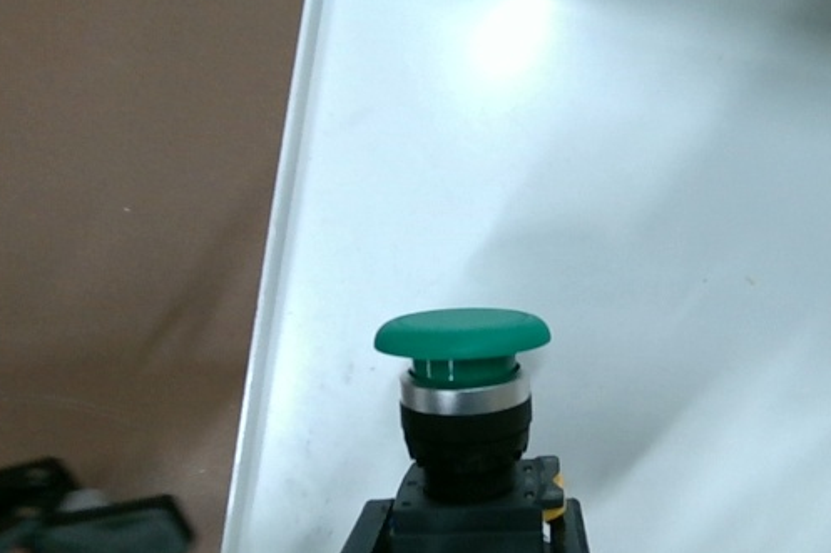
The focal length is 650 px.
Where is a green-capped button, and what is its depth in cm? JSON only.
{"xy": [463, 348], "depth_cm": 13.2}
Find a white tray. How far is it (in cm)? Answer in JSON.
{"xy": [723, 134], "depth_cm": 23.1}
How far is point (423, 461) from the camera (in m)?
0.138
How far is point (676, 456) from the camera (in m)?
0.244
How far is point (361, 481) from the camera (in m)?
0.248
